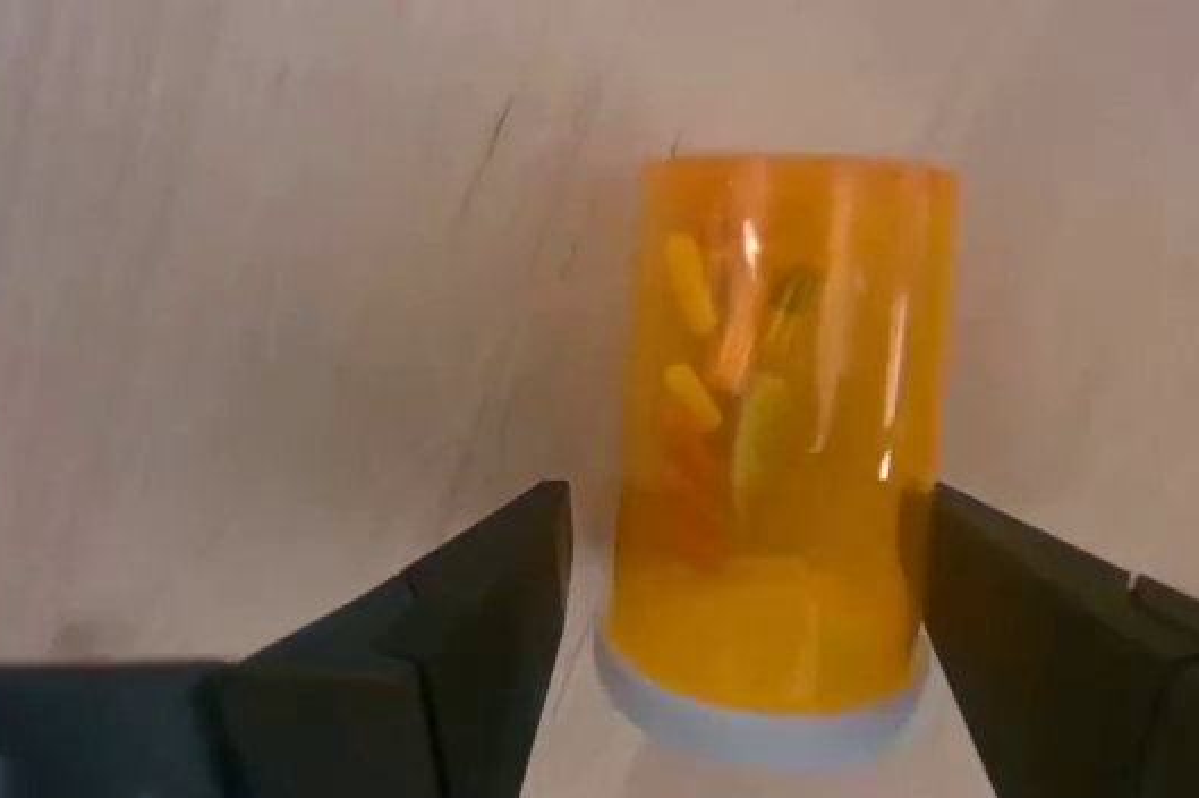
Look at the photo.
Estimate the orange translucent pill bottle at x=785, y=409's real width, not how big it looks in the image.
Best guess: 4.5 cm.
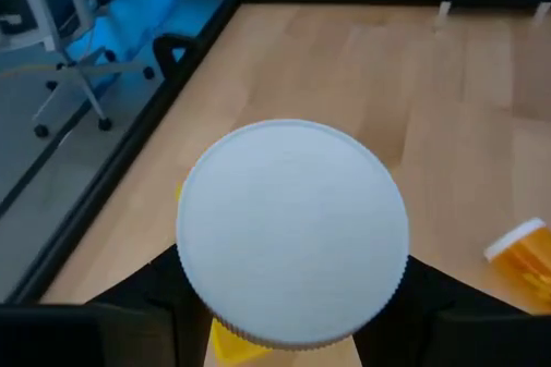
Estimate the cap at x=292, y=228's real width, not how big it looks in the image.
Best guess: 4.4 cm.
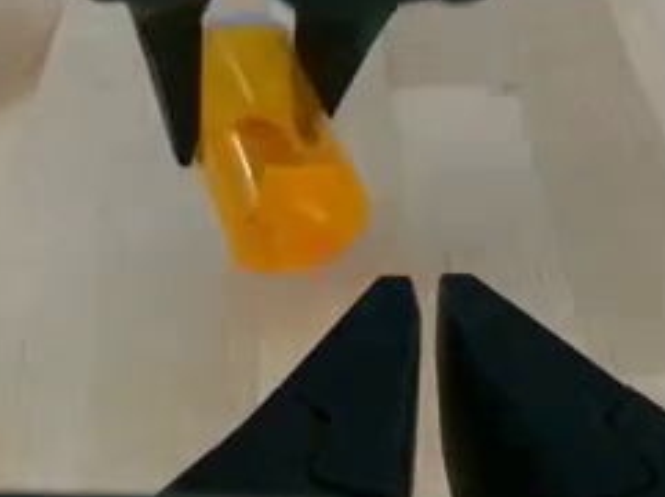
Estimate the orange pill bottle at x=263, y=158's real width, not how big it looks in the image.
Best guess: 4.0 cm.
